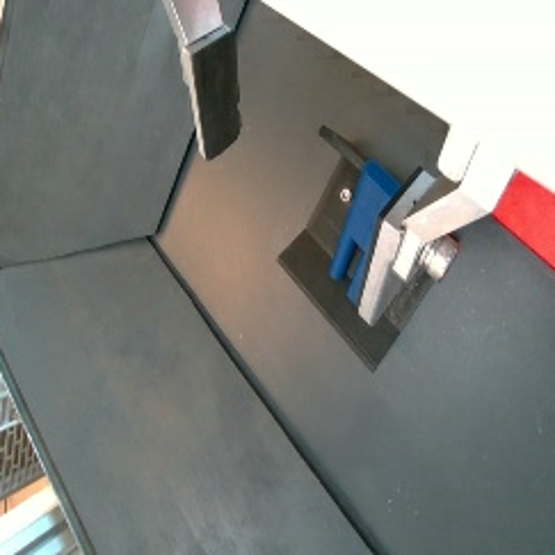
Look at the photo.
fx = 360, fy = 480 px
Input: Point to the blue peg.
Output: [364, 227]
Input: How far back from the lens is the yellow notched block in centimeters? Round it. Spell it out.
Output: not in view
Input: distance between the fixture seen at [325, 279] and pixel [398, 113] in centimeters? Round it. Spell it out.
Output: thirteen centimetres
